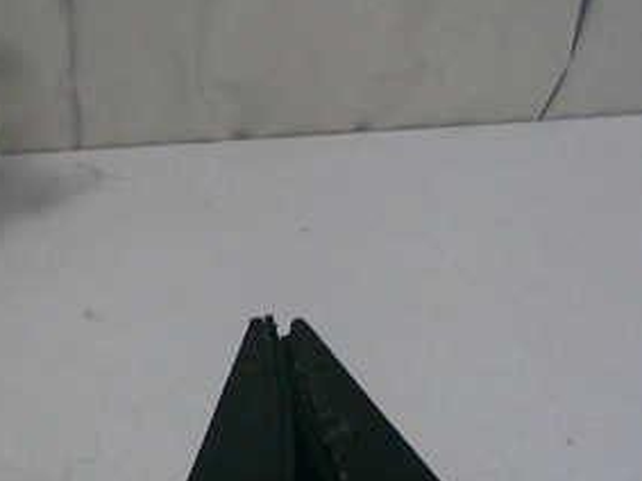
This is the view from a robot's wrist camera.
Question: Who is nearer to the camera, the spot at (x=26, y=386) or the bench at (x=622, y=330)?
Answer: Closer: the spot at (x=26, y=386)

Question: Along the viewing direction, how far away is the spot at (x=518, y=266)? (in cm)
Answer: The spot at (x=518, y=266) sits about 56.8 cm away.

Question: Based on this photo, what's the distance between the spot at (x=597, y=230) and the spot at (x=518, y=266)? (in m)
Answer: They're about 0.069 m apart.

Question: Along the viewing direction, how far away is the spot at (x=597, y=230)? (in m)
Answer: About 0.602 m.

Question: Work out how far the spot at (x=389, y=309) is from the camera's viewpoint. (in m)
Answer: The depth is 0.525 m.

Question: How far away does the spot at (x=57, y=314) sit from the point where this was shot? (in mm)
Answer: The camera is 497 mm from the spot at (x=57, y=314).

